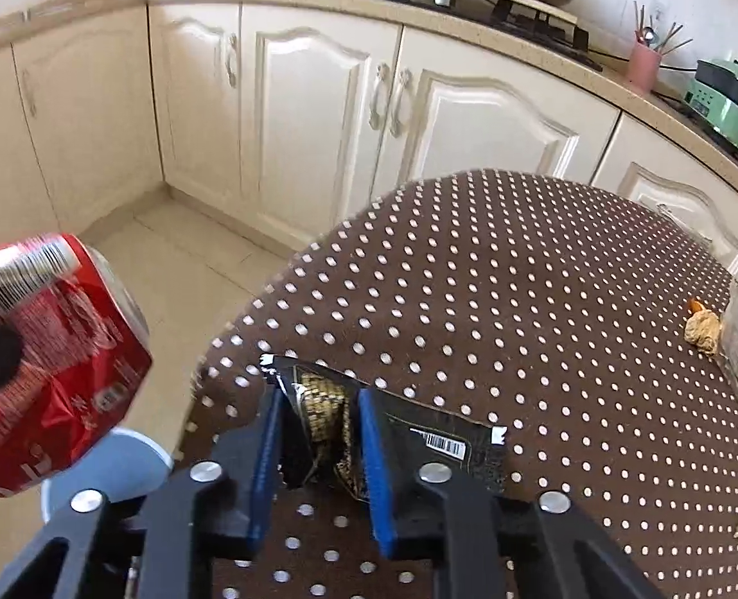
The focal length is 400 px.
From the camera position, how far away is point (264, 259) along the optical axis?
3.906 ft

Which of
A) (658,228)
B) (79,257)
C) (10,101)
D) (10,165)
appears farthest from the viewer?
(10,165)

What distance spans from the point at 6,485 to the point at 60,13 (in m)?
1.13

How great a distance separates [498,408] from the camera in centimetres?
14.9

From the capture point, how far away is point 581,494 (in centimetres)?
12.7

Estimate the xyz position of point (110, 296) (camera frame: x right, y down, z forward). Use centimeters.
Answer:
(-8.4, -0.1, 11.1)

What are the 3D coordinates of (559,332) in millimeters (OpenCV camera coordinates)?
(99, 17, 188)

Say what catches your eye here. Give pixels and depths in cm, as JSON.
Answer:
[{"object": "dotted tablecloth", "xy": [543, 321], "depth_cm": 18.8}]

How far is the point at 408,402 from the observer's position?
0.445 feet

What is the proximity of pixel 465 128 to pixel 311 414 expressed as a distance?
68.0 centimetres

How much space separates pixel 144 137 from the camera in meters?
1.07

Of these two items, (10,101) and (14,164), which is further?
(14,164)

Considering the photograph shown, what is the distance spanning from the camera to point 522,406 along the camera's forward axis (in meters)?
0.15

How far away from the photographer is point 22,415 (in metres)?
0.09

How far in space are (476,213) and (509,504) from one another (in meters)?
0.20

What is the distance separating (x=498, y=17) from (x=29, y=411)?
103.0 centimetres

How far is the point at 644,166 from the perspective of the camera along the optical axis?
0.52 m

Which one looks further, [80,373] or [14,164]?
[14,164]
